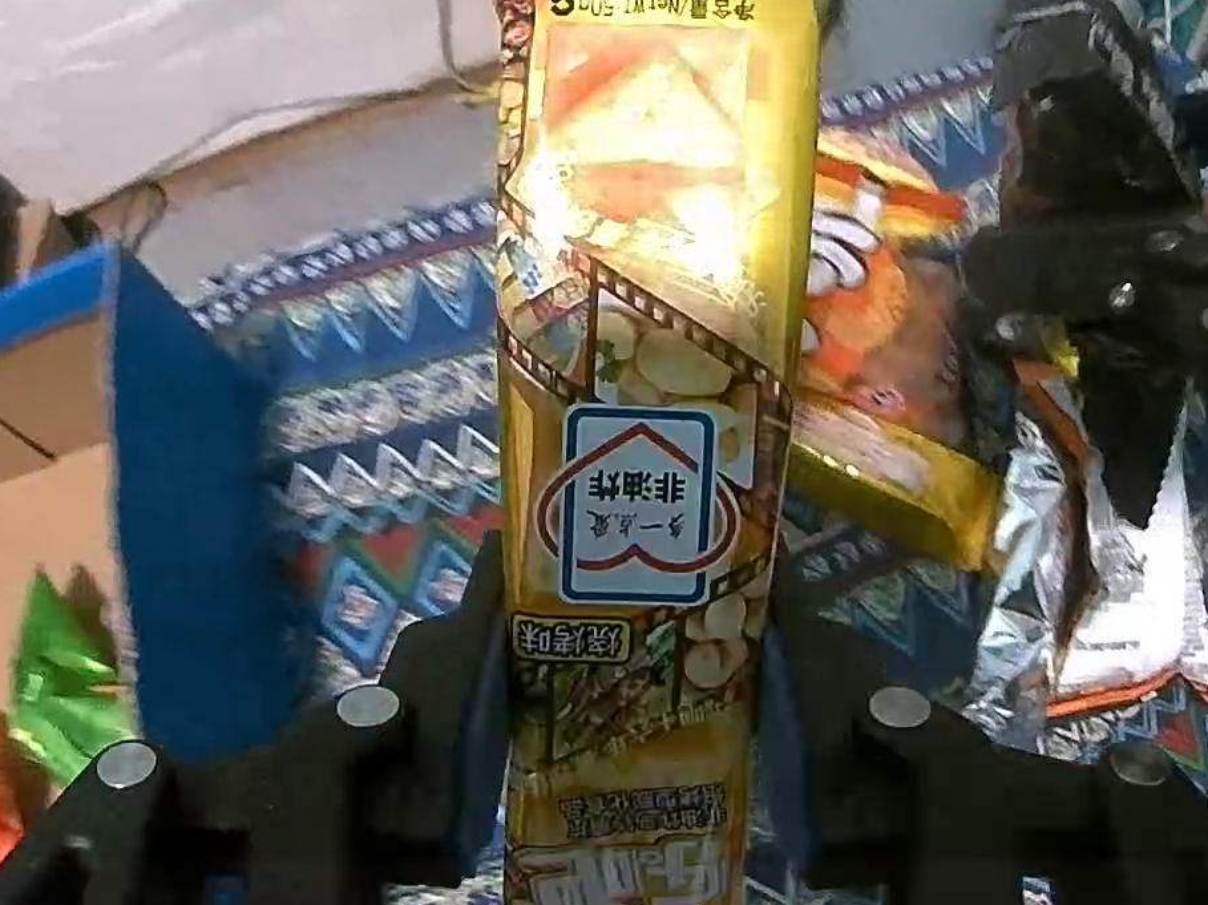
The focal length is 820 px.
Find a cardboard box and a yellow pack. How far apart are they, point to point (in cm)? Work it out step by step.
Cardboard box: at (67, 427), depth ≈ 31.4 cm
Yellow pack: at (657, 102), depth ≈ 9.8 cm
Difference across the image ≈ 27.3 cm
Depth difference = 31.4 − 9.8 = 21.6 cm
Total distance = √(difference across the image² + depth difference²) = √(27.3² + 21.6²) = 34.8 cm
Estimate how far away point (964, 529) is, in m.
0.30
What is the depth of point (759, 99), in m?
0.10
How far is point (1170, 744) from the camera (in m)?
0.24
